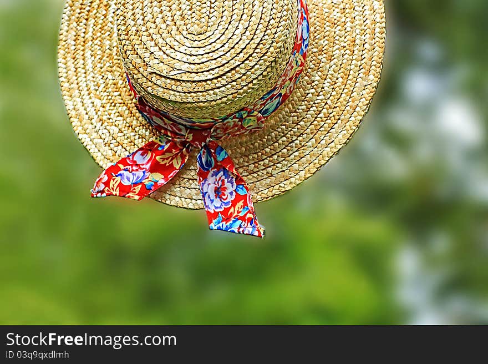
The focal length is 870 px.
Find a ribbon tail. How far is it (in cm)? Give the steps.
Position in the image: (142, 170)
Edge pixels: (91, 195), (189, 147)
Apparent size = √((189 - 91)² + (195 - 147)²) = 109 px
Actual size ≈ 11.1 cm
Depth = focal length × actual size / apparent size = 870 × 11.1 / 109 = 88.6 cm
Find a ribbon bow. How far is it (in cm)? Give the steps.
Position in the image: (174, 157)
Edge pixels: (121, 158), (246, 185)
Apparent size = √((246 - 121)² + (185 - 158)²) = 128 px
Actual size ≈ 12.9 cm
Depth = focal length × actual size / apparent size = 870 × 12.9 / 128 = 87.7 cm
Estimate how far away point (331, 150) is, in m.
0.89
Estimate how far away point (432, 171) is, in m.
1.10
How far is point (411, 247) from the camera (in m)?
1.09
